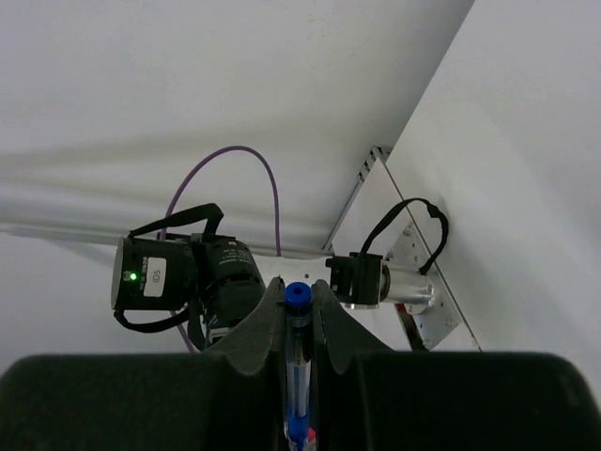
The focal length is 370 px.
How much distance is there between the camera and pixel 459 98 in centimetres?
57.7

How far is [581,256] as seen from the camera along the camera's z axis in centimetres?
37.8

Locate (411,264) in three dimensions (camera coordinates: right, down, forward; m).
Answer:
(0.176, 0.058, 0.622)

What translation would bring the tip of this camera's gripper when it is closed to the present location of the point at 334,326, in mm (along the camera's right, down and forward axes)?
(10, 3, -56)

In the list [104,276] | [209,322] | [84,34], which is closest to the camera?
[209,322]

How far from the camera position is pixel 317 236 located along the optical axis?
3.358ft

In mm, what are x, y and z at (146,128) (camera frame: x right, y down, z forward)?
(-314, -199, 719)

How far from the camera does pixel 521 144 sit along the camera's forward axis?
462 millimetres

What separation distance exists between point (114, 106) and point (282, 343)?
0.725 m

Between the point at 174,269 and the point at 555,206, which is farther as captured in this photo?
the point at 555,206

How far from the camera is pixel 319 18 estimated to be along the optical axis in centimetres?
63.6

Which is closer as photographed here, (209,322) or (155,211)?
(209,322)

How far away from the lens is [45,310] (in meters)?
1.029

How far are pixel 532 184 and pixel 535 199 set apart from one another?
19 mm

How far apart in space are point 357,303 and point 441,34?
1.745 ft

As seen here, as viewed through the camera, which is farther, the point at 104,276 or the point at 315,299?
the point at 104,276

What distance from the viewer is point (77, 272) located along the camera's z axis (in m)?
0.946

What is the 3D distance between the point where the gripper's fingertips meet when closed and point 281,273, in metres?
0.410

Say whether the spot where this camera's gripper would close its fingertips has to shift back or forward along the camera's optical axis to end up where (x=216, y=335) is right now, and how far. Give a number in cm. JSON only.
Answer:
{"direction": "forward", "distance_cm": 11.3}

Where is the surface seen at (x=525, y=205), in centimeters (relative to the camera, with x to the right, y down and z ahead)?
(26.6, -3.0, 44.6)

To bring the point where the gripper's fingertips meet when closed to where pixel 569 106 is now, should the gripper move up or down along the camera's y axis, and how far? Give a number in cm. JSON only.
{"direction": "up", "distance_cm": 15.9}

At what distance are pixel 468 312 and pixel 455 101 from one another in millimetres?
327

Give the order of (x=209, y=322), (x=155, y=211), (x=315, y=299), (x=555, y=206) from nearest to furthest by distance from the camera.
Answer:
(x=315, y=299)
(x=209, y=322)
(x=555, y=206)
(x=155, y=211)

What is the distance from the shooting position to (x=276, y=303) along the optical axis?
11.1 cm

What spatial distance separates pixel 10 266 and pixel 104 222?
0.274 m

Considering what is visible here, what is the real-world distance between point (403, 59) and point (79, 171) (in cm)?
69.3

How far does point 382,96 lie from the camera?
760 mm
